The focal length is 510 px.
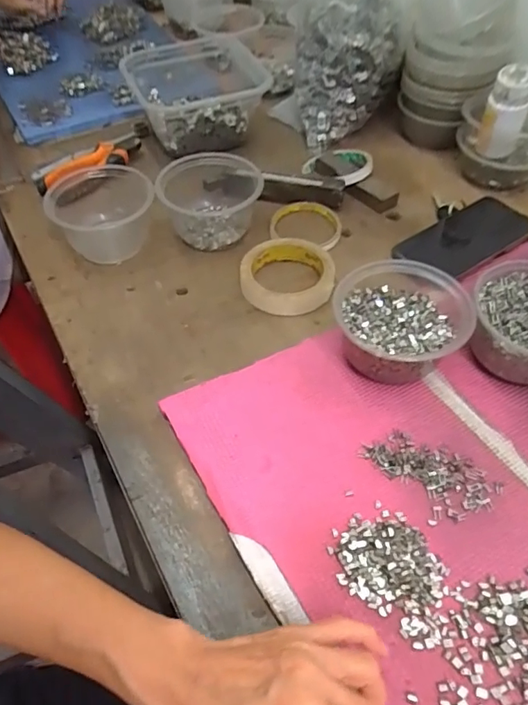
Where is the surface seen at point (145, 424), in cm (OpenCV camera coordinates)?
(-10.8, 6.8, 45.1)

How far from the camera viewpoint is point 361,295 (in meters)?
0.48

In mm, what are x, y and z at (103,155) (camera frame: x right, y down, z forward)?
(-207, -242, 685)

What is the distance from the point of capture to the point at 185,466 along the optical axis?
1.384 feet

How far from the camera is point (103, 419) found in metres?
0.46

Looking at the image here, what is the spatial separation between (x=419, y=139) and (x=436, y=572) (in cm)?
59.5

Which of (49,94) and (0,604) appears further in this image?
(49,94)

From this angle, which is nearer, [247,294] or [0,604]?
[0,604]

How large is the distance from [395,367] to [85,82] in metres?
0.68

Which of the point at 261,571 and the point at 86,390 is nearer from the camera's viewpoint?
the point at 261,571

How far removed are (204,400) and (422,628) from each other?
25.0 centimetres

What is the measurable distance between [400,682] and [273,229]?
0.48 m

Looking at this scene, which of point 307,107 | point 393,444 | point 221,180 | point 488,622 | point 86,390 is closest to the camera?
point 488,622

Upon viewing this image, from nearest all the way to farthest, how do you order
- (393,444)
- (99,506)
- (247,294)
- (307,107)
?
(393,444)
(247,294)
(307,107)
(99,506)

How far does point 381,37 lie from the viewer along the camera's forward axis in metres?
0.72

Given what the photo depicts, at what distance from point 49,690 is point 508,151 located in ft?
2.54

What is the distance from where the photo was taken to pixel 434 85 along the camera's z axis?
2.271 feet

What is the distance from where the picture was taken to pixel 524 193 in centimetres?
67.9

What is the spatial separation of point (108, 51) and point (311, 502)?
85.7 cm

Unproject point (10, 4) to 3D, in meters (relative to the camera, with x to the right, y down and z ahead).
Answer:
(-0.440, -0.583, 0.957)

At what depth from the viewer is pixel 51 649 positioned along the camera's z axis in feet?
0.90

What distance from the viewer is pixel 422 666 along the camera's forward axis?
1.024 feet

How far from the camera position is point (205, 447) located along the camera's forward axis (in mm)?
420
